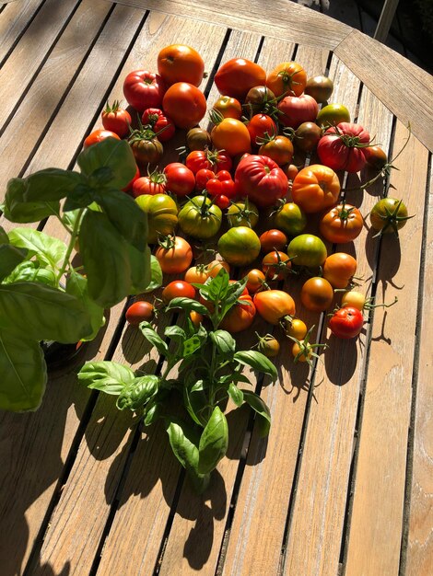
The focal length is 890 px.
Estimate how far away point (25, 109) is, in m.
1.255
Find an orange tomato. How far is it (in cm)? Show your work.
Location: (315, 188)
Edges: (298, 204), (333, 171)
Size in pixels = √((333 - 298)² + (204 - 171)²) = 48 px
Actual size ≈ 6.5 cm
Distance from the camera = focal length × actual size / size in pixels = 890 × 6.5 / 48 = 120.5 cm
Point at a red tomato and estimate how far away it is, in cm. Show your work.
Location: (261, 180)
Edges: (239, 163), (283, 197)
Size in pixels = √((283 - 239)² + (197 - 163)²) = 56 px
Actual size ≈ 7.3 cm
Distance from the camera = focal length × actual size / size in pixels = 890 × 7.3 / 56 = 116.0 cm
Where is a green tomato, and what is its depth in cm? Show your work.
Location: (158, 214)
Edges: (151, 194), (165, 235)
Size in pixels = √((165 - 151)² + (235 - 194)²) = 43 px
Actual size ≈ 5.4 cm
Distance from the camera = focal length × actual size / size in pixels = 890 × 5.4 / 43 = 111.8 cm
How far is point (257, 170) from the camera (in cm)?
115.4
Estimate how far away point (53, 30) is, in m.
1.340
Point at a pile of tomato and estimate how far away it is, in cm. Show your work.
Location: (250, 188)
Edges: (158, 55), (357, 334)
Size in pixels = √((357 - 158)² + (334 - 55)²) = 343 px
Actual size ≈ 45.6 cm
Distance from the camera = focal length × actual size / size in pixels = 890 × 45.6 / 343 = 118.3 cm
